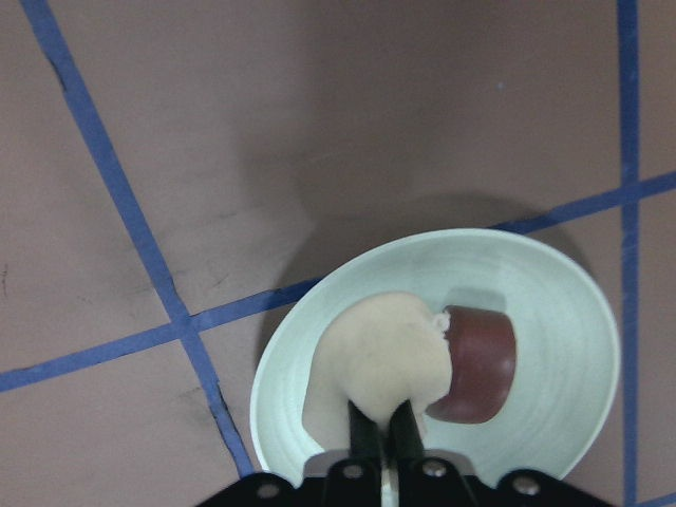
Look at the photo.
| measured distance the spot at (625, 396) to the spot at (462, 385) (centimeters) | 16 |
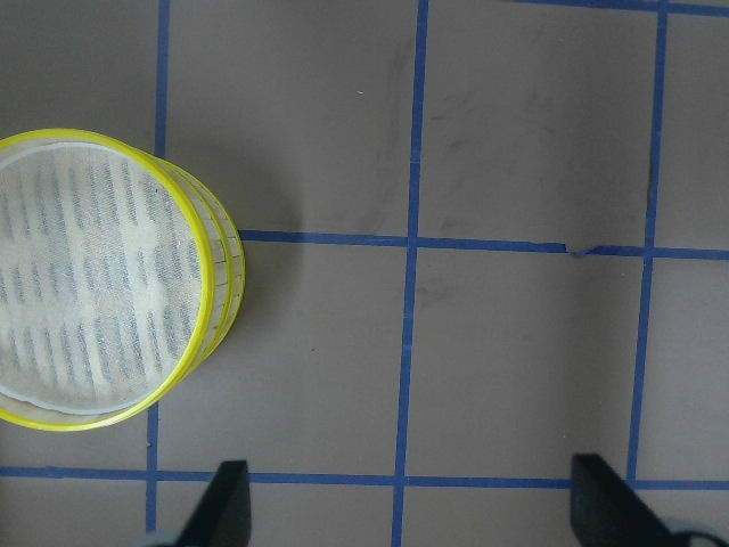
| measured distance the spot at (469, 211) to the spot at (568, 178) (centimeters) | 10 |
